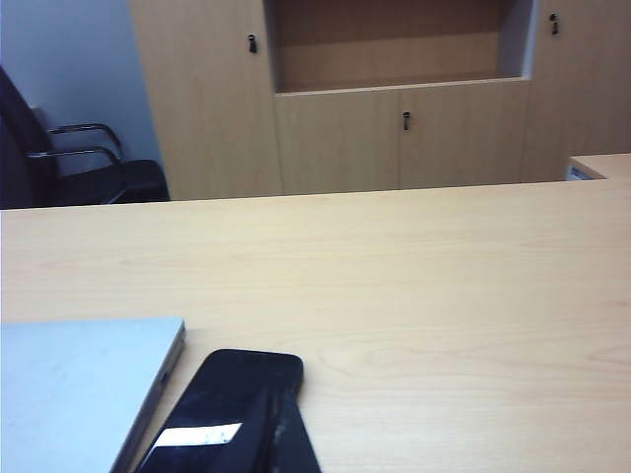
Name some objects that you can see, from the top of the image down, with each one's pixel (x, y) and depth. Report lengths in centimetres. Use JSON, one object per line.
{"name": "wooden cabinet", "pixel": [205, 64], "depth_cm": 177.3}
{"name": "wooden cabinet", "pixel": [580, 103], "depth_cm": 179.0}
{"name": "wooden cabinet", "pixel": [473, 133], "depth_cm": 185.4}
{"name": "wooden cabinet", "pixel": [339, 142], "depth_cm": 188.4}
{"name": "black office chair", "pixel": [138, 180], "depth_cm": 204.4}
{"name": "silver laptop", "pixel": [77, 396], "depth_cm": 31.7}
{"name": "black smartphone", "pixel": [213, 407], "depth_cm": 30.8}

